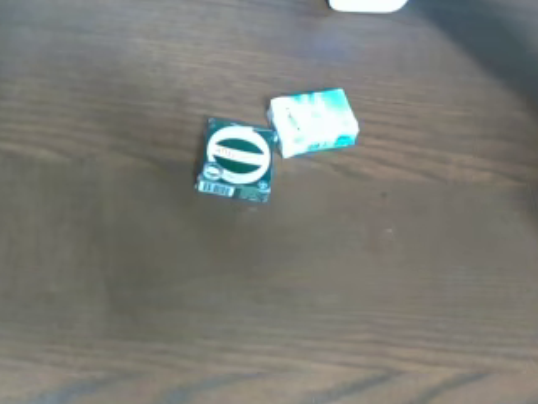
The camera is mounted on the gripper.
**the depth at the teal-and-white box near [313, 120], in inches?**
Estimated at 19.4 in.

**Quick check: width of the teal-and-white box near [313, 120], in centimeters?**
Maybe 5.3 cm.

